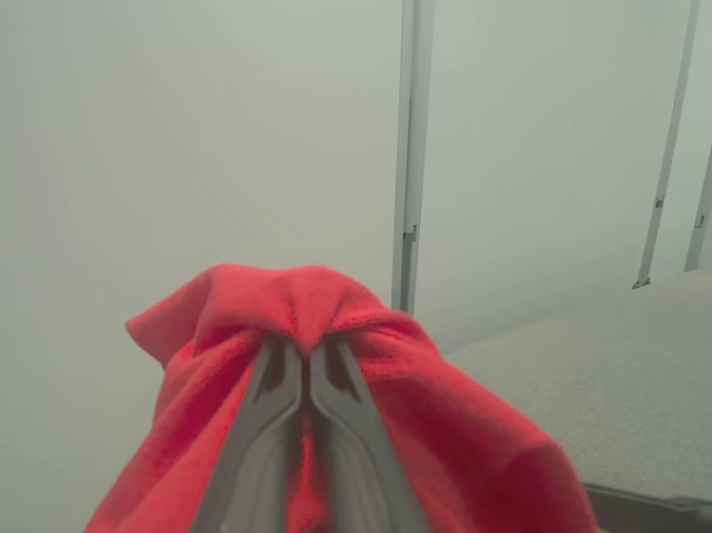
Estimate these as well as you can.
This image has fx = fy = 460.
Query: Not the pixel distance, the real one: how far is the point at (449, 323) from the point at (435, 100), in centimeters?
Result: 49.8
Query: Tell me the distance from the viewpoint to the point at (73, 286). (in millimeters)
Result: 603
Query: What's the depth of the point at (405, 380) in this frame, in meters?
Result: 0.098
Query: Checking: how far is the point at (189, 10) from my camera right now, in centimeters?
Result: 62.0
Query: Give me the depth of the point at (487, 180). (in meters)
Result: 1.069
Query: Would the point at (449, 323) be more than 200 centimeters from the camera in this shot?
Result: No.
